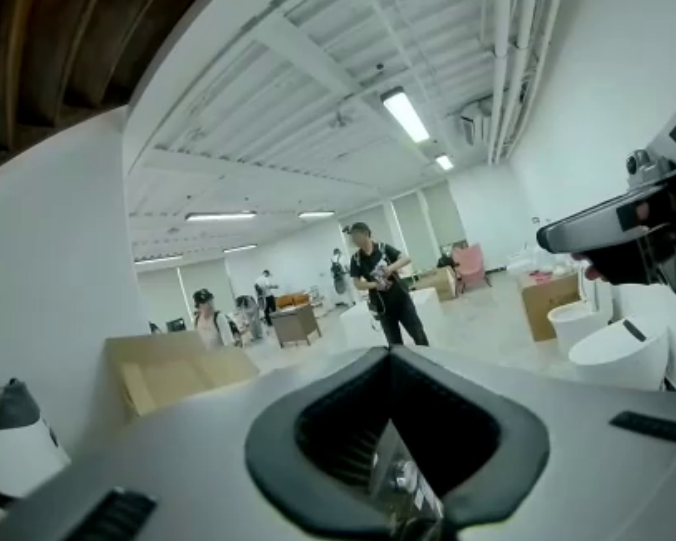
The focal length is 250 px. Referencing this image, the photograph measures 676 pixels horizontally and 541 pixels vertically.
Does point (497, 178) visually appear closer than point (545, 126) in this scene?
No

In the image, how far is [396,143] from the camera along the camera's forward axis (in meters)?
3.108

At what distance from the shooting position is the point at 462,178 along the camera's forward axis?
4.040 metres

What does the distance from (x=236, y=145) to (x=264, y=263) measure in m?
3.449

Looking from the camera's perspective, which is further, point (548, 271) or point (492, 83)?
point (548, 271)

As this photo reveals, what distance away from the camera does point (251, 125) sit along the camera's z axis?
202.3cm

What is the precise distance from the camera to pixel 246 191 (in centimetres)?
352.8

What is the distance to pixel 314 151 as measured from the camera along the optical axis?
2.891 meters

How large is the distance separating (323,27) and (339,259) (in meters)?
4.440

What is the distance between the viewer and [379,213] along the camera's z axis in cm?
503.4

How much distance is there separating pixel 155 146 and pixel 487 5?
2.805m

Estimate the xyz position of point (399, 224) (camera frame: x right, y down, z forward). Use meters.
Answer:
(1.257, -0.930, 4.964)

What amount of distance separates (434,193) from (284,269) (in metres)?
3.514

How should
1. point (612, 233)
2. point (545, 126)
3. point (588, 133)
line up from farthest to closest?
1. point (545, 126)
2. point (588, 133)
3. point (612, 233)

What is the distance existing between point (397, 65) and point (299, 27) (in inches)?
34.96

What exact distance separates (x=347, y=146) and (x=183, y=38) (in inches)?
95.08

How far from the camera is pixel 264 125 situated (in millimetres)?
2083

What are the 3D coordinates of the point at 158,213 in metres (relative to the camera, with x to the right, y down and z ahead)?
(-2.692, -0.752, 3.351)

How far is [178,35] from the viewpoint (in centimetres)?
76.2

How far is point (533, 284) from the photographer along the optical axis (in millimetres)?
2098

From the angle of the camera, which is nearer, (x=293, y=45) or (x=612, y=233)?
(x=612, y=233)

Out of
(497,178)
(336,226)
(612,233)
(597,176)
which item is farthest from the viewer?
(336,226)

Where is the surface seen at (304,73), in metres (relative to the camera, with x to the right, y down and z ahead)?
(-0.292, -1.411, 1.494)
